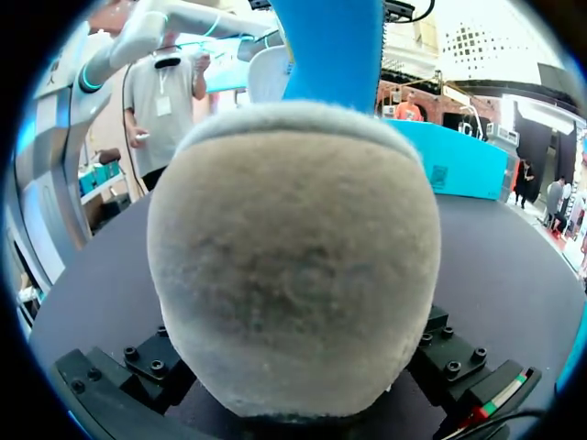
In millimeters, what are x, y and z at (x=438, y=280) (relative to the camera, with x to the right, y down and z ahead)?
(124, 51, 145)

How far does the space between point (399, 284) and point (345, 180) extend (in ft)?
0.085

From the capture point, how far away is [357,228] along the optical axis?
0.036 metres

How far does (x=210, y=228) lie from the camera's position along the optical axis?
3.5cm

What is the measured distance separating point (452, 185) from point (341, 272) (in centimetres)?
42.5

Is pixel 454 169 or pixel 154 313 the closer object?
pixel 154 313

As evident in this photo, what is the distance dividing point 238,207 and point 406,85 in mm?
6367

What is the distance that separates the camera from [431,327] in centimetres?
5.9

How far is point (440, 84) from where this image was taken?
343.2cm

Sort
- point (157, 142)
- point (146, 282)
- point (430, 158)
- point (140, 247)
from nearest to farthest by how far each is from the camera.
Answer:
point (146, 282)
point (140, 247)
point (430, 158)
point (157, 142)

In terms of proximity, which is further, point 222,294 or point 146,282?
point 146,282

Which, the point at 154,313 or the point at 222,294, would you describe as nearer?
the point at 222,294

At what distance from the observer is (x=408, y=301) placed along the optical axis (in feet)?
0.130

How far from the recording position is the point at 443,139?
27.3 centimetres

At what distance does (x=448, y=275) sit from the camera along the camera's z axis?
0.147m

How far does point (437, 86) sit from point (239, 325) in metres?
6.772

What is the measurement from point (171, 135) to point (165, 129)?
0.050 metres

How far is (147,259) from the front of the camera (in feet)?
0.551

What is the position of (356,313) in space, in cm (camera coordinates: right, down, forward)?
(1.1, 1.9, 3.8)

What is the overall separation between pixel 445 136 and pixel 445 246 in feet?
0.765

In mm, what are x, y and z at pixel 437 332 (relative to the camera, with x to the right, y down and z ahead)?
(53, 44, 56)

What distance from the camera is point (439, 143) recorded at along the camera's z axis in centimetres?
27.7

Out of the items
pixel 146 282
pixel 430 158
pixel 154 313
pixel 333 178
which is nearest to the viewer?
pixel 333 178
